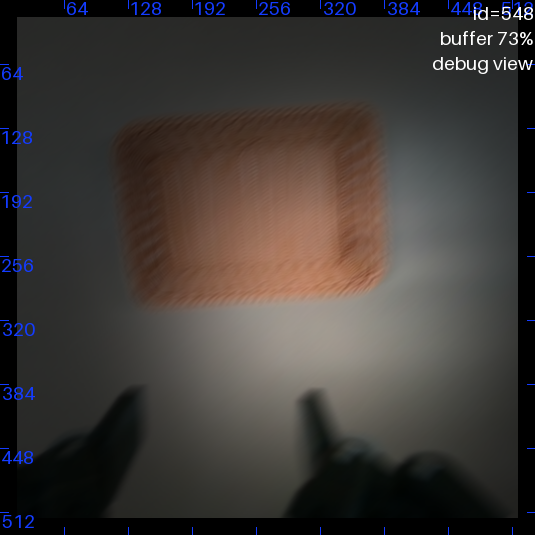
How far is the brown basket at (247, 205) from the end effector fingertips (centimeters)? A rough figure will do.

around 45 cm

